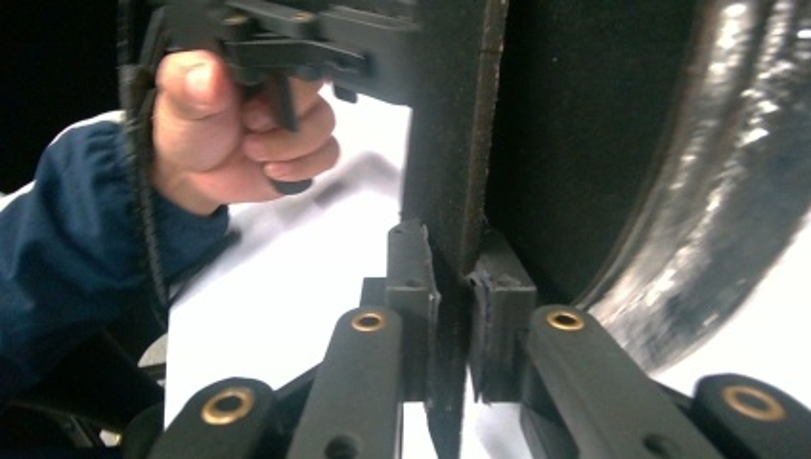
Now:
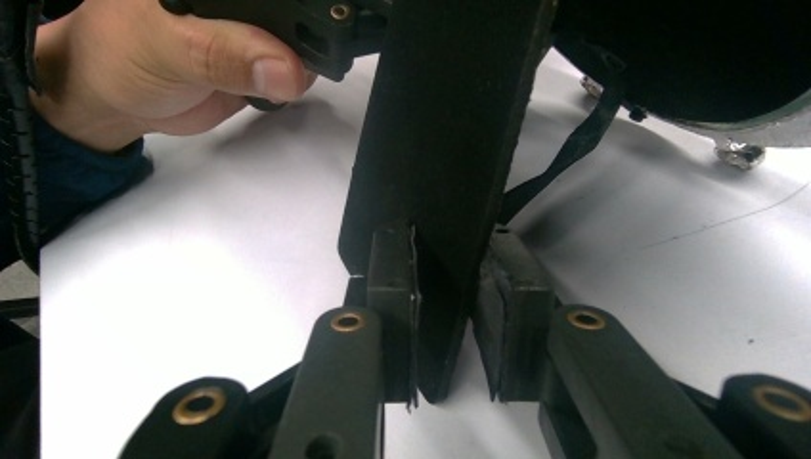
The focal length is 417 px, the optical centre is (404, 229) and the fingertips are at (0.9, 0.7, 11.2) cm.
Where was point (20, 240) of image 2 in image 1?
[156, 309]
